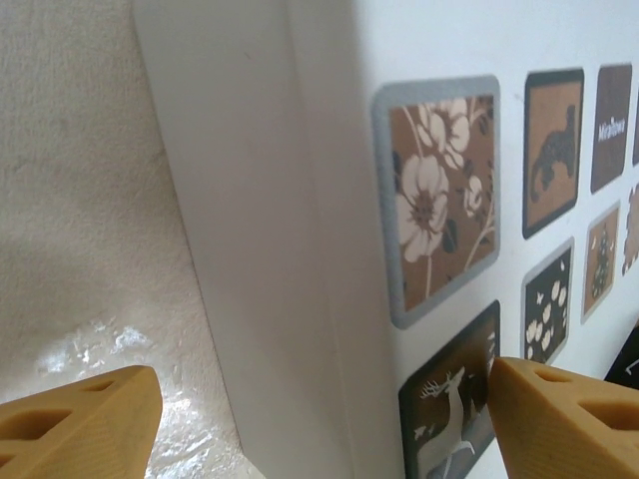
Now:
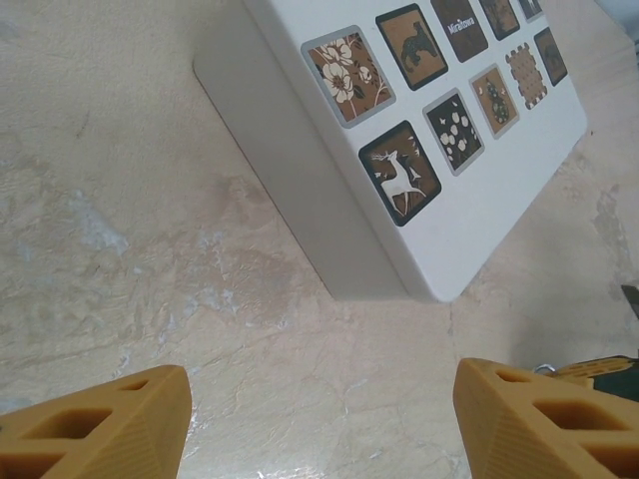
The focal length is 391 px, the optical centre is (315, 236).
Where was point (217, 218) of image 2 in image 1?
hidden
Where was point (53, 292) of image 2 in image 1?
out of view
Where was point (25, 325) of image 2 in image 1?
out of view
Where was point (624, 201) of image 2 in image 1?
hidden
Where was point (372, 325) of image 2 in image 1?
hidden
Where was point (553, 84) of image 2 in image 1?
out of view
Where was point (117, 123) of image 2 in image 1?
out of view
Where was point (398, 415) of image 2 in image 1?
out of view
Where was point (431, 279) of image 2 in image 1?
out of view
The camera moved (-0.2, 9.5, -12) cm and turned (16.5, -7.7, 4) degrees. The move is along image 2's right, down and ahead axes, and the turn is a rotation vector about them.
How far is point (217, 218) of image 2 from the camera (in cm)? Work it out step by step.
Same point in image 1: hidden, so can't triangulate
Depth by eye ≈ 21.5 cm
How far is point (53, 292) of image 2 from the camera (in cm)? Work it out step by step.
Same point in image 1: out of view, so can't triangulate
Depth by eye ≈ 16.8 cm
